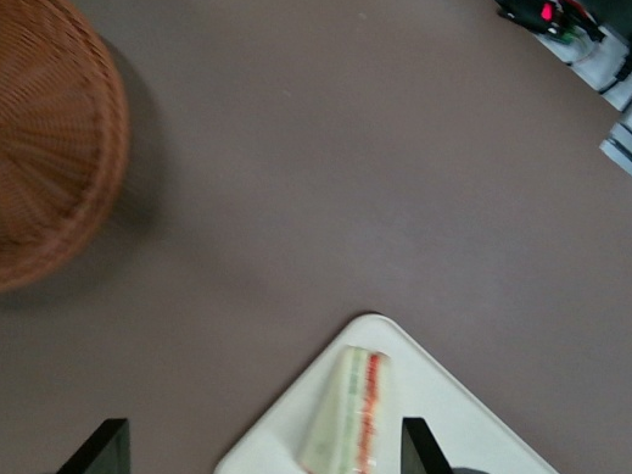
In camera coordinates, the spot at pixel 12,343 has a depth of four hundred eighty-one millimetres.
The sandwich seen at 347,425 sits four hundred fifty-five millimetres from the camera.
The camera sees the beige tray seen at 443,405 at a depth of five hundred twenty-one millimetres.
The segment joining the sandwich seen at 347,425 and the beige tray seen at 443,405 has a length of one hundred thirty millimetres.
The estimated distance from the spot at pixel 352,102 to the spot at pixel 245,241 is one hundred eighty-two millimetres.
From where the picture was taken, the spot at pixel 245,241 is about four hundred ninety-two millimetres away.
